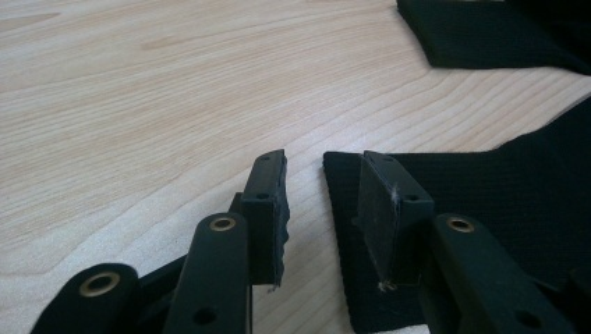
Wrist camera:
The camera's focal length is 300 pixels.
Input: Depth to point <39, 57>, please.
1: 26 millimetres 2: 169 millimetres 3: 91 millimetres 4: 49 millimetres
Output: 2
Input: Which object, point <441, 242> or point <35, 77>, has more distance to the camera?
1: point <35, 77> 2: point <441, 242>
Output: 1
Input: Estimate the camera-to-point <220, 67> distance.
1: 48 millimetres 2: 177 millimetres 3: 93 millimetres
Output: 2
